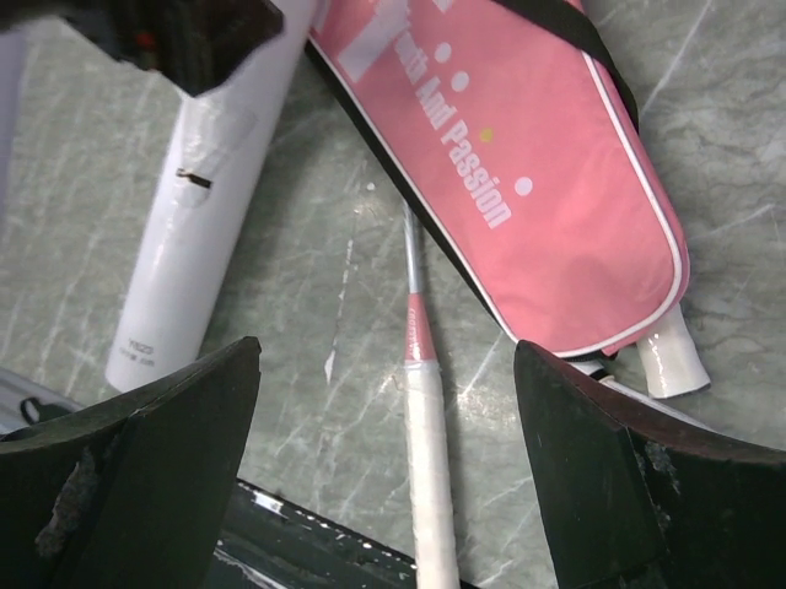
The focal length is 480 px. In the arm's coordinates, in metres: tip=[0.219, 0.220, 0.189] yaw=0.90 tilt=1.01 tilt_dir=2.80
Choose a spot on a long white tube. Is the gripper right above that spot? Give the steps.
Long white tube: at (225, 128)
Going straight down, the gripper lands at: (526, 335)
Error right in the picture ≈ -0.191 m
Error up in the picture ≈ 0.143 m
Picture right, in the arm's axes = (cos(yaw), sin(yaw)) = (cos(0.90), sin(0.90)) = (0.622, 0.783)
Picture up, in the arm's axes = (-sin(yaw), cos(yaw)) = (-0.783, 0.622)
Move = error right × picture right + error up × picture up = -0.191 × (0.622, 0.783) + 0.143 × (-0.783, 0.622) = (-0.231, -0.061) m
Goal = tip + move = (0.219, 0.220) + (-0.231, -0.061) = (-0.012, 0.159) m
Length of the move = √((-0.231)² + (-0.061)²) = 0.239 m
Lined up (within 0.02 m)? 0.239 ≥ 0.02, so no
